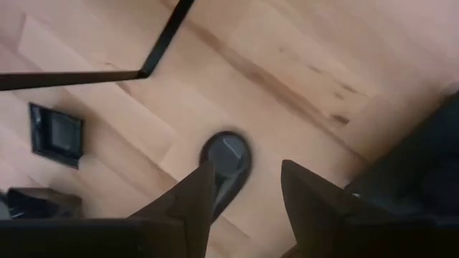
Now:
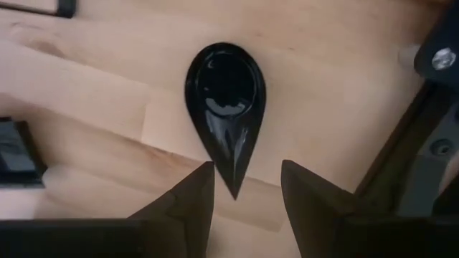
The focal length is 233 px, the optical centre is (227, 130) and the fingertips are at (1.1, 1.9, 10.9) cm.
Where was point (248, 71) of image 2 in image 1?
[243, 154]
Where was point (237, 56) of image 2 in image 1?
[242, 145]
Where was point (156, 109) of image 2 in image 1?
[177, 149]
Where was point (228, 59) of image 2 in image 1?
[235, 143]
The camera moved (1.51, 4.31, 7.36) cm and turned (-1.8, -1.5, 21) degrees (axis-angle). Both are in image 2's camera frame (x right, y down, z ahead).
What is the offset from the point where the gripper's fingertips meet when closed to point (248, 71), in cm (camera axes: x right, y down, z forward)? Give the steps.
Match in image 1: (243, 154)
Lens distortion: small
With the camera's turn undone = (243, 154) rotated by (1.8, 1.5, -21) degrees = (255, 138)
Shift in y = 138 - 71 = 67 px
Pixels from centre = 138 - 130 = 8 px
Depth = (focal length · move down - pixels from centre · move ahead) / shift = (233 · 4.31 - 8 · 7.36) / 67 = (1004.23 - 58.88) / 67 = 945.35 / 67 = 14.1 cm
Right of the camera = (x - centre x) · depth / focal length = (248 - 227) · 14.1 / 233 = 1.3 cm
Down from the camera = (y - centre y) · depth / focal length = (71 - 130) · 14.1 / 233 = -3.6 cm
Offset = (right, down, depth) - fingertips = (1.3, -3.6, 14.1) - (1.1, 1.9, 10.9) = (0.2, -5.5, 3.2) cm
Is that point where the fingertips would close? no
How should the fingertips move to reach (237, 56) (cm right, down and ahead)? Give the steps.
Match in image 1: (242, 145)
Lens distortion: small
With the camera's turn undone = (242, 145) rotated by (1.8, 1.5, -21) degrees = (251, 130)
Shift in y = 130 - 56 = 74 px
Pixels from centre = 130 - 130 = 0 px
Depth = (focal length · move down - pixels from centre · move ahead) / shift = (233 · 4.31 - 0 · 7.36) / 74 = (1004.23 - 0) / 74 = 1004.23 / 74 = 13.6 cm
Right of the camera = (x - centre x) · depth / focal length = (237 - 227) · 13.6 / 233 = 0.6 cm
Down from the camera = (y - centre y) · depth / focal length = (56 - 130) · 13.6 / 233 = -4.3 cm
Offset = (right, down, depth) - fingertips = (0.6, -4.3, 13.6) - (1.1, 1.9, 10.9) = (-0.5, -6.2, 2.7) cm
Is that point where the fingertips would close? no
